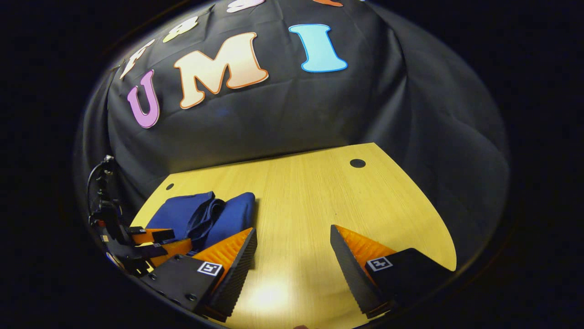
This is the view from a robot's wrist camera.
depth order the spot at pixel [341, 133] vs the spot at pixel [308, 174] - farther ... The spot at pixel [341, 133]
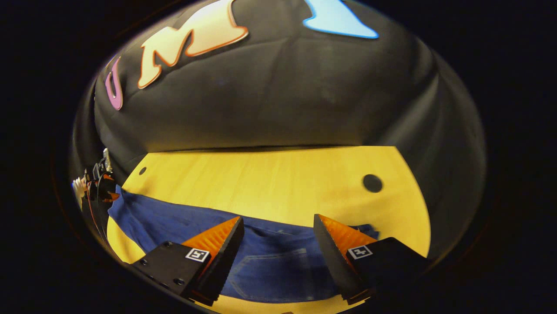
depth order the spot at pixel [371, 244] vs the spot at pixel [177, 224] - farther ... The spot at pixel [177, 224]
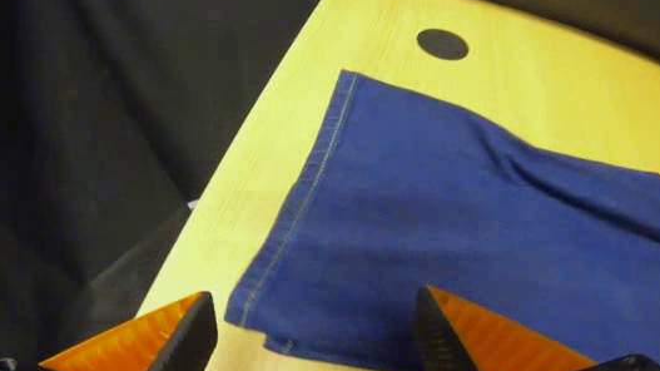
depth order the spot at pixel [248, 177] vs the spot at pixel [482, 370] - farther ... The spot at pixel [248, 177]
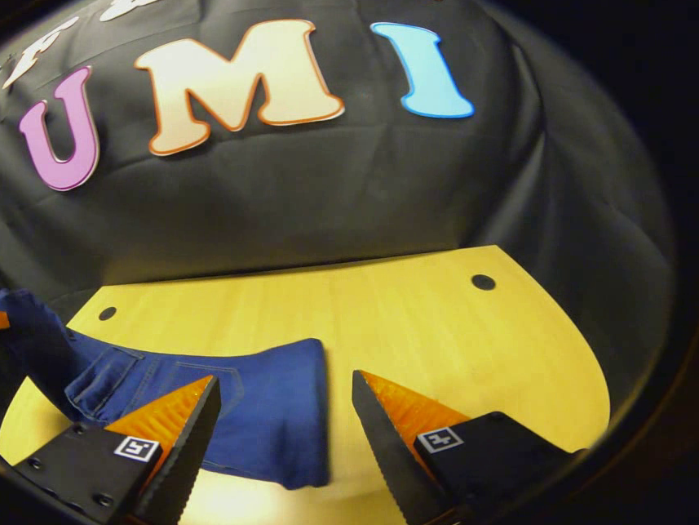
depth order the spot at pixel [126, 306] vs the spot at pixel [145, 346] - farther ... The spot at pixel [126, 306]
